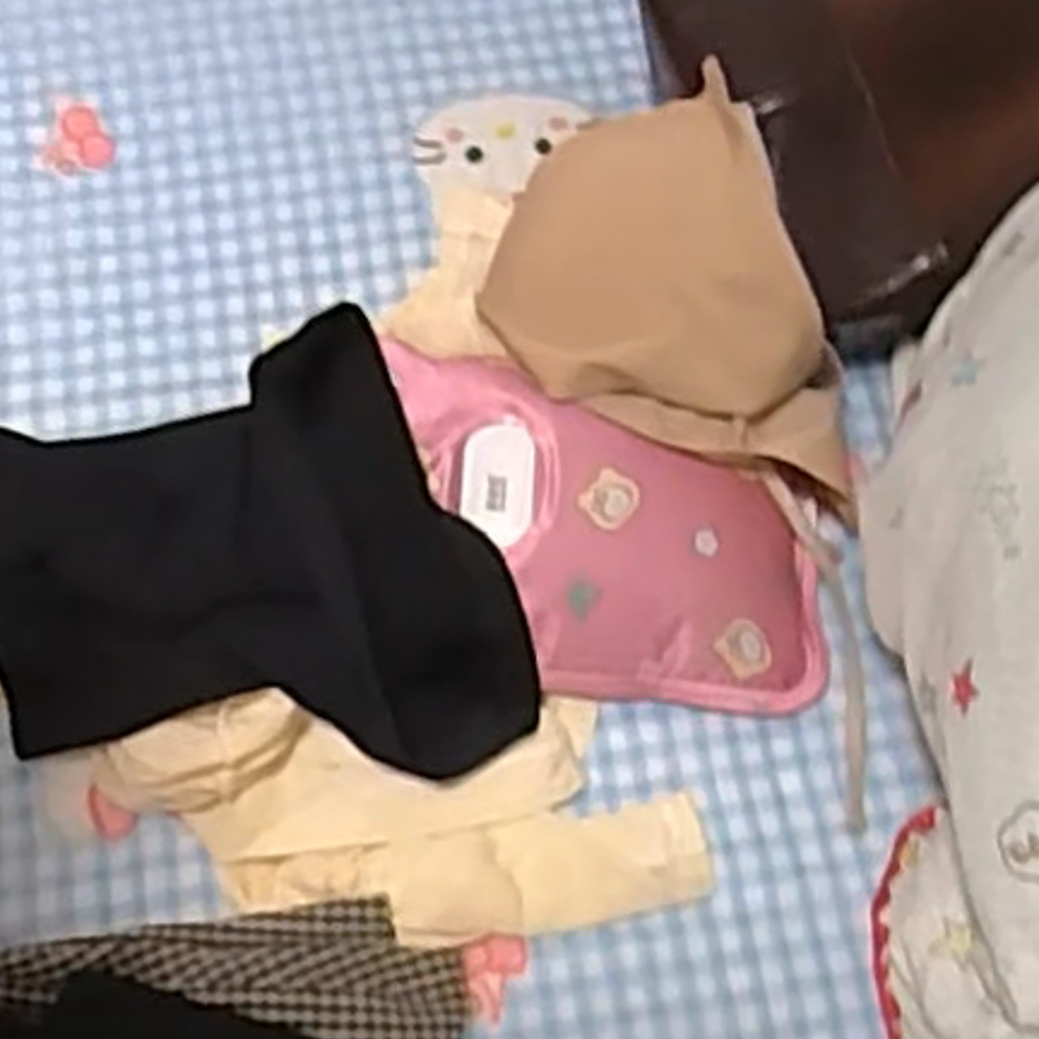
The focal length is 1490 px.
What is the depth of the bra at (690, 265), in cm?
74.5
